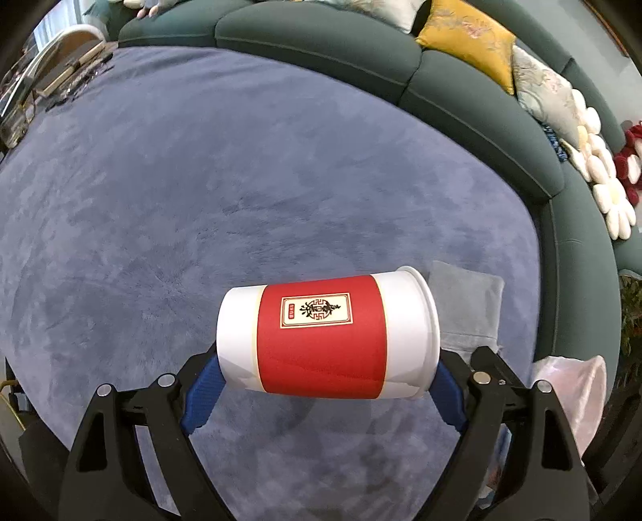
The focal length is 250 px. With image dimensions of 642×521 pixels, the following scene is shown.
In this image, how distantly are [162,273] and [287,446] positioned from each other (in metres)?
0.175

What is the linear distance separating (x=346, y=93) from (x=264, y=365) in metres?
0.354

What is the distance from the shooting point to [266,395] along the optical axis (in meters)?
0.165

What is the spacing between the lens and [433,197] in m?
0.262

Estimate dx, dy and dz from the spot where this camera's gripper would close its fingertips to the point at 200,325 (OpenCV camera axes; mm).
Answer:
(-94, 16, 41)

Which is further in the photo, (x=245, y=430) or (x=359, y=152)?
(x=359, y=152)

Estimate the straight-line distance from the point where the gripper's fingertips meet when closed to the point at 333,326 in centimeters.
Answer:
3.9

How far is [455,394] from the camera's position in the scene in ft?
0.228

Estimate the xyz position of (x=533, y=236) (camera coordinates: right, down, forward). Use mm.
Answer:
(350, -39, 296)

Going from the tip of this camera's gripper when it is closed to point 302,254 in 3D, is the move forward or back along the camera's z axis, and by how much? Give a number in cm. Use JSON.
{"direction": "forward", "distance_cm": 7.7}

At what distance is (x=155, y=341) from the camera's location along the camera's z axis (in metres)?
0.158

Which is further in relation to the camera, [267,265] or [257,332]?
[267,265]

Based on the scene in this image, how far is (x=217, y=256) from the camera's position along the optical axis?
7.55 inches

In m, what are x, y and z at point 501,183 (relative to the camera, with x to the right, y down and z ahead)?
(0.296, -0.126, 0.314)

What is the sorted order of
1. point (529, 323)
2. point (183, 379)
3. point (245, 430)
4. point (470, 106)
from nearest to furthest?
point (183, 379) < point (245, 430) < point (529, 323) < point (470, 106)

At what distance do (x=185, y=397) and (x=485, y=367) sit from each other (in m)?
0.177

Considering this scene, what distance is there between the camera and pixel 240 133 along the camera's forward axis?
0.237 m

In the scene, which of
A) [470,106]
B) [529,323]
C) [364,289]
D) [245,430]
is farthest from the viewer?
[470,106]

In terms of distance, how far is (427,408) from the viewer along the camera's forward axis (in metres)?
0.184

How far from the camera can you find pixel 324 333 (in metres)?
0.092

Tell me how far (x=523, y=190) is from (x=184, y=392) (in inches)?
42.60

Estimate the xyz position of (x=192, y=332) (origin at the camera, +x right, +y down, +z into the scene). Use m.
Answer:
(-0.101, 0.056, 0.169)

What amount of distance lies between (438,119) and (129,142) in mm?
806

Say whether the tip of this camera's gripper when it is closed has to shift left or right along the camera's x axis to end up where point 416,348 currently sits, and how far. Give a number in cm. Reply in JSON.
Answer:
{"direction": "right", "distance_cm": 3.7}

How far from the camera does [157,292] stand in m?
0.171

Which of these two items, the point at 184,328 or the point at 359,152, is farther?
the point at 359,152

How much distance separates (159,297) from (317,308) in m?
0.151
